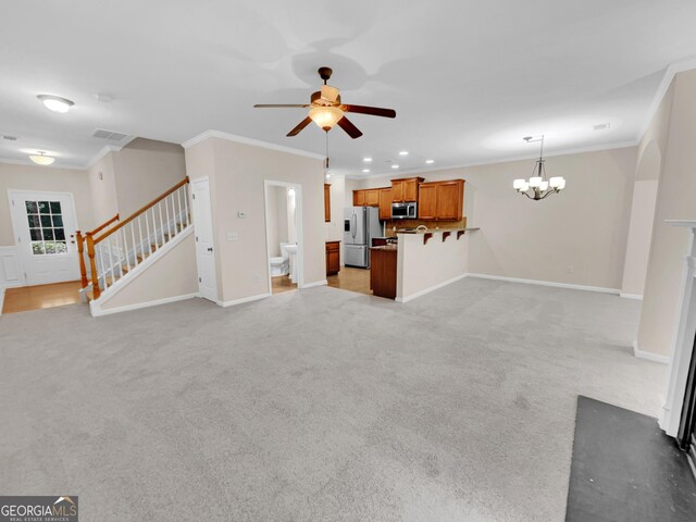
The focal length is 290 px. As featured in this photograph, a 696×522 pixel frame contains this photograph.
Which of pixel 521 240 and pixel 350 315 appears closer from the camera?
pixel 350 315

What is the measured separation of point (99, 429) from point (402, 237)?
13.1 feet

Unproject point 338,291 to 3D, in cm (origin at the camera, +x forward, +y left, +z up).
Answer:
(549, 18, -59)

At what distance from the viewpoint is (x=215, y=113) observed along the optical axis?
350 cm

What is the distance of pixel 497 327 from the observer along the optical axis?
12.0 feet

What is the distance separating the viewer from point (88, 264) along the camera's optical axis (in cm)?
682

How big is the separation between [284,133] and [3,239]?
21.3 feet

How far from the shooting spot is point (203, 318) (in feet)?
13.3

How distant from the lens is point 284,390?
2.35 metres

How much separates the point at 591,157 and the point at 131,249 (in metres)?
8.60

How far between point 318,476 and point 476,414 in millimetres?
1186

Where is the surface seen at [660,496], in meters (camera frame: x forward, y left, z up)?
(1.46, -1.59, -1.20)

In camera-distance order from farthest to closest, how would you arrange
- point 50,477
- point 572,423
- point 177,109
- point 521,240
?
1. point 521,240
2. point 177,109
3. point 572,423
4. point 50,477

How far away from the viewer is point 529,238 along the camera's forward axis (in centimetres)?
603

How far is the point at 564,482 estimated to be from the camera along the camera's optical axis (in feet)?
4.97

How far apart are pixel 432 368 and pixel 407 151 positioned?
4.20m

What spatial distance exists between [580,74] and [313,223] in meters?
4.31

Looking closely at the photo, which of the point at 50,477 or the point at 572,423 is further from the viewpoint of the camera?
the point at 572,423

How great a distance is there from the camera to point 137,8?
5.90 ft

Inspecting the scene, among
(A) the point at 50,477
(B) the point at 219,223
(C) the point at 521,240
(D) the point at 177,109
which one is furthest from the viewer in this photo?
(C) the point at 521,240

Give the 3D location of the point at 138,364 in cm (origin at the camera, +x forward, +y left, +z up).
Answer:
(275, 201, -100)

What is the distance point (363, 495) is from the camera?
1.45 m

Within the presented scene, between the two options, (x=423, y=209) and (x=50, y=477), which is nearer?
(x=50, y=477)
